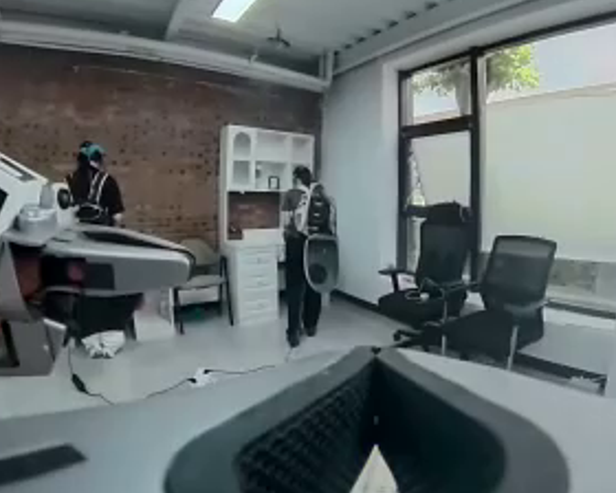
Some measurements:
The actual distance between point (326, 117) and point (524, 203) is close to 2.59 metres.
Point (326, 117) sits deeper in the scene than point (377, 188), by 0.62 metres.
The segment joining point (377, 188) and point (467, 20) has a length of 1.83 metres.
The real-world distance between point (546, 12) and point (438, 201) is approximately 1.96 metres.
Point (438, 201) sits 3.07 metres from the camera.
For point (546, 12) versus point (390, 203), closer to the camera is point (546, 12).
The distance between the lens and point (524, 203) is 2.29 metres.
Point (467, 20) sits 2.12 metres from the camera.
